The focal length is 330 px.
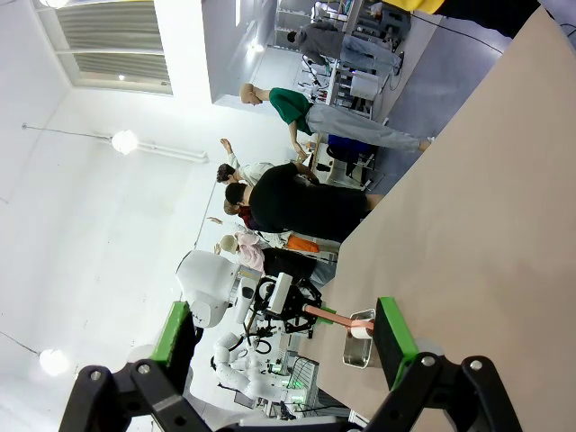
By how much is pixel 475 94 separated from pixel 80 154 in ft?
15.796

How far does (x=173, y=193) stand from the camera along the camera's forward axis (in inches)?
164.19

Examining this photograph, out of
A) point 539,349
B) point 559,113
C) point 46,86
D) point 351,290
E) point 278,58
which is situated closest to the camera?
point 539,349

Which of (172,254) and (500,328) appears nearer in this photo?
(500,328)

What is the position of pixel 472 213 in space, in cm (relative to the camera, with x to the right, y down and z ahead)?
(28.6, -1.3, 45.5)

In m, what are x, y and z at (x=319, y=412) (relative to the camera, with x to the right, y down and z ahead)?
(0.199, 1.229, 1.854)

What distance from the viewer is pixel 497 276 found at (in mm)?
359

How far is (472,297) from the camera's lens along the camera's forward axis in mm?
401

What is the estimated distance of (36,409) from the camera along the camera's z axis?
266.6 centimetres

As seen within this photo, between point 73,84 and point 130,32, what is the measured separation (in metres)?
1.422

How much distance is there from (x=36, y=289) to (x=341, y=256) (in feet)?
13.219

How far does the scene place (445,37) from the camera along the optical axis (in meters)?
2.427

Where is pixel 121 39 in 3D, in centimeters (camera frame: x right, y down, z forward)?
(-200.5, -219.6, 311.6)

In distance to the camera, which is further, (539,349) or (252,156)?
(252,156)

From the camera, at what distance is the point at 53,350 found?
10.048 ft

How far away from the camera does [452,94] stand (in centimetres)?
221.1

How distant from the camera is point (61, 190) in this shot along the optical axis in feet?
12.043

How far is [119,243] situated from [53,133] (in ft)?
5.823

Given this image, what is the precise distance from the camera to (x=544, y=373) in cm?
22.8

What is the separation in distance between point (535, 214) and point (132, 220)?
4289mm

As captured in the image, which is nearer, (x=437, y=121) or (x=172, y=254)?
(x=437, y=121)

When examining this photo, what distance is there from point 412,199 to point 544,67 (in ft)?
1.443

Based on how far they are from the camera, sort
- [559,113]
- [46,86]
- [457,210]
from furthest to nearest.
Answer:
1. [46,86]
2. [457,210]
3. [559,113]
